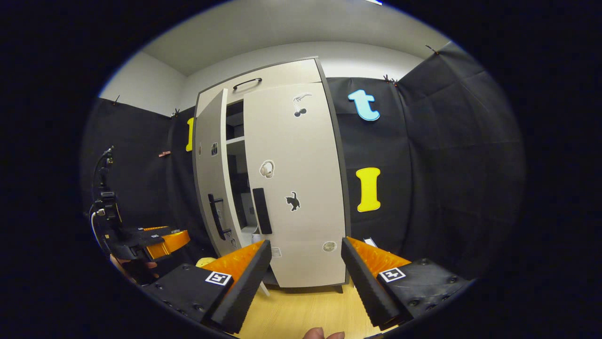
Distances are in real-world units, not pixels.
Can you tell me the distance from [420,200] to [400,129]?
58.6 centimetres

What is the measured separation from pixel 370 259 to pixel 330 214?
0.318 meters

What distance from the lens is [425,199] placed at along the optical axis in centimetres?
71.9

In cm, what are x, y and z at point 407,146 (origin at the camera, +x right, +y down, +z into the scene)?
(77.2, -22.3, 88.7)

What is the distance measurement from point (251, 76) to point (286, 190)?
19.02 inches

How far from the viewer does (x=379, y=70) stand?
0.927m

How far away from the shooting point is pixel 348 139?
0.930 m

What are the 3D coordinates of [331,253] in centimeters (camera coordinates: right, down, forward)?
(9.3, 28.4, 40.8)

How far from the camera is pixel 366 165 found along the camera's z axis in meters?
0.922

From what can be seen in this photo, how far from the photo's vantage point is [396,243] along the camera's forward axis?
898 millimetres

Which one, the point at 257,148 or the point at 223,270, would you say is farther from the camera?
the point at 257,148

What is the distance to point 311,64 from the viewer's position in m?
0.411

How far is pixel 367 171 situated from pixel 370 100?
60.1 centimetres

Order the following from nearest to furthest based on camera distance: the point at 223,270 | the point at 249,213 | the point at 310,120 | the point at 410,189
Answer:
1. the point at 223,270
2. the point at 310,120
3. the point at 249,213
4. the point at 410,189

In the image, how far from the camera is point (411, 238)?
31.58 inches

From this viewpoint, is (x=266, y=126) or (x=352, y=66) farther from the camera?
(x=352, y=66)

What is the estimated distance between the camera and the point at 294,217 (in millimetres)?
413

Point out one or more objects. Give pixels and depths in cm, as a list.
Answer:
- gap we glimpse dark shelves (236, 140): 47.7 cm
